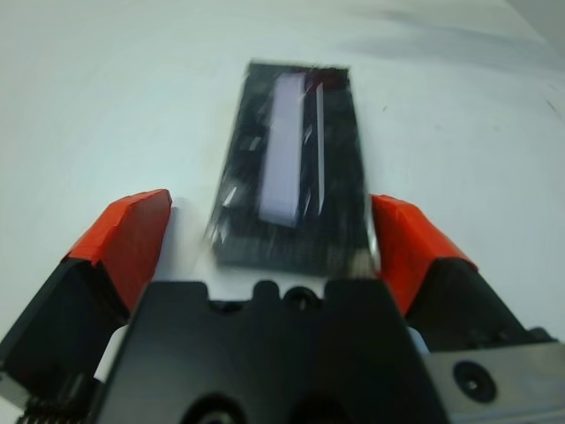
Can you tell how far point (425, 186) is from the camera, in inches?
Somewhere near 5.4 inches.
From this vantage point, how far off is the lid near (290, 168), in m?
I'd say 0.120 meters.
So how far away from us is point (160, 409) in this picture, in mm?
Point (160, 409) sits about 40 millimeters away.
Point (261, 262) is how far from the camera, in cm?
Roughly 10.1 centimeters from the viewpoint.
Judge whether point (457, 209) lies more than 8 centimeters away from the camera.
Yes.
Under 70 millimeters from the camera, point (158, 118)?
No.
